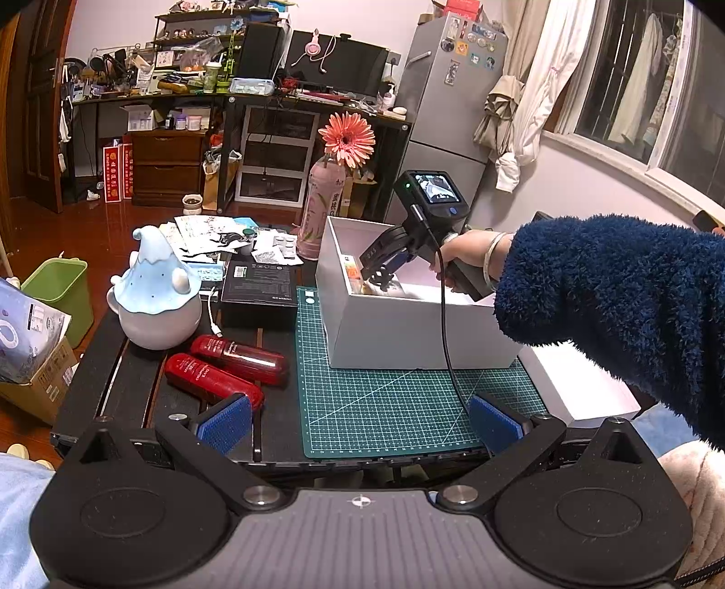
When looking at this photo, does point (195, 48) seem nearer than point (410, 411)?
No

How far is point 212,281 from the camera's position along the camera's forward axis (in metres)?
0.449

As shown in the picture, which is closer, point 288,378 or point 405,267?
point 288,378

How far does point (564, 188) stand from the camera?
51.73 inches

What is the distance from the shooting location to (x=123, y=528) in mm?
37

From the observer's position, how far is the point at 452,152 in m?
1.732

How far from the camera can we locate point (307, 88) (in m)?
1.764

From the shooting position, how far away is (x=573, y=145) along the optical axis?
121.6 centimetres

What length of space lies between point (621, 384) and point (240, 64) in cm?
199.0

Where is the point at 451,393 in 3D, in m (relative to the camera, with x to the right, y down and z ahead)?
(0.118, 0.129, 0.421)

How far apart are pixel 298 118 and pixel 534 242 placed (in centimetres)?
193.4

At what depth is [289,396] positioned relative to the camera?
14.27 inches

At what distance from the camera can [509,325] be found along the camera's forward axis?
304 mm

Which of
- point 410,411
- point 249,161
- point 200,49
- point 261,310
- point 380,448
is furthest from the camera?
point 249,161

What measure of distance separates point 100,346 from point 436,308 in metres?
0.420

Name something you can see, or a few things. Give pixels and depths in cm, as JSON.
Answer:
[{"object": "green cutting mat", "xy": [385, 408], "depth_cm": 37.9}]

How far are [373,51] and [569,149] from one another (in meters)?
1.312

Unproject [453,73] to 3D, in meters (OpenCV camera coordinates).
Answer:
(0.474, -1.168, 1.453)
